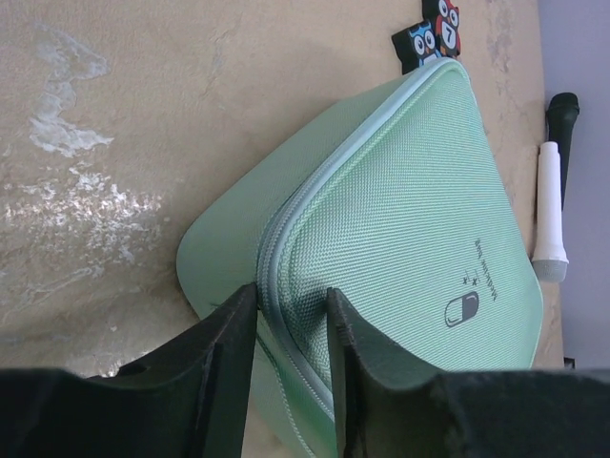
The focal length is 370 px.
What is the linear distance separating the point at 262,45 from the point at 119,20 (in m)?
0.091

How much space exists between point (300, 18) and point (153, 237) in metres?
0.194

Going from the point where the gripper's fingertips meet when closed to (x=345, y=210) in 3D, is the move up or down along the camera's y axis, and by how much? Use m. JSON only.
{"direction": "up", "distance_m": 0.034}

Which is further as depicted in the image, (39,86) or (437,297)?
(437,297)

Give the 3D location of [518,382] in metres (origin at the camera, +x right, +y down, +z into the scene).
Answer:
(0.019, 0.013, 0.033)

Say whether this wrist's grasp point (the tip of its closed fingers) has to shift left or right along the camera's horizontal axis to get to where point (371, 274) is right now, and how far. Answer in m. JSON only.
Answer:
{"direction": "right", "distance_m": 0.035}

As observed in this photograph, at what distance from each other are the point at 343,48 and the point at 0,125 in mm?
242

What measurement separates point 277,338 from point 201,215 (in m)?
0.099

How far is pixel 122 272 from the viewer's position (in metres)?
0.188

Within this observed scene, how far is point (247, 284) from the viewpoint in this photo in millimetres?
142

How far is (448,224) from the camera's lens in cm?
21.3

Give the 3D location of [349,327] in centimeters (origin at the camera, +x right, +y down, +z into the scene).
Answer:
(1.0, 2.5, 9.8)

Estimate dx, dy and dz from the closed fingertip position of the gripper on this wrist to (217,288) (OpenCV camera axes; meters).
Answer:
(-0.034, 0.001, 0.020)

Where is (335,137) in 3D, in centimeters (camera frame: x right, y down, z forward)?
(1.2, -4.6, 18.1)

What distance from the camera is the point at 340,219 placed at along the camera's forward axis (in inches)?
6.17

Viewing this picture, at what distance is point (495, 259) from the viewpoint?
0.254 metres

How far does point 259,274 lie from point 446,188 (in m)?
0.128

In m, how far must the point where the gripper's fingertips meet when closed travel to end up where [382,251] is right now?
0.051

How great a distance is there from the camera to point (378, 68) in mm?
337

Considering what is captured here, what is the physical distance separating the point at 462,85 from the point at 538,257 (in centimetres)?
44.9

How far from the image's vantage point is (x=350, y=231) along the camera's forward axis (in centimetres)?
16.0

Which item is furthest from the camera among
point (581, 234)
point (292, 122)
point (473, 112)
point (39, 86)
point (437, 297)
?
point (581, 234)

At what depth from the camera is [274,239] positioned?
0.138 metres

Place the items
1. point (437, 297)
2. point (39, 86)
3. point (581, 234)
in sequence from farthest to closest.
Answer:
point (581, 234) → point (437, 297) → point (39, 86)

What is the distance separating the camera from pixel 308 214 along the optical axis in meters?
0.145

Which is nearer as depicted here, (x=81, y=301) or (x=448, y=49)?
(x=81, y=301)
